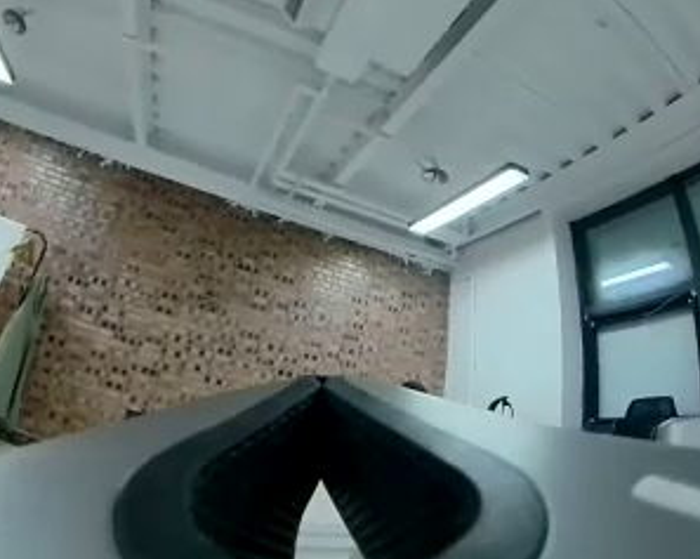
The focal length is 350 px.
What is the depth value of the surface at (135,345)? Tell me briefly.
About 8.1 ft.
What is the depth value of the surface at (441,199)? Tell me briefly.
About 10.8 ft.
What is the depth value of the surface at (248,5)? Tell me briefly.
About 5.2 ft.
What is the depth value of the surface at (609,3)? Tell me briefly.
About 4.2 ft.
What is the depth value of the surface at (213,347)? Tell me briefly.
About 9.0 ft.
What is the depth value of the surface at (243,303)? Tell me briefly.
About 9.5 ft.
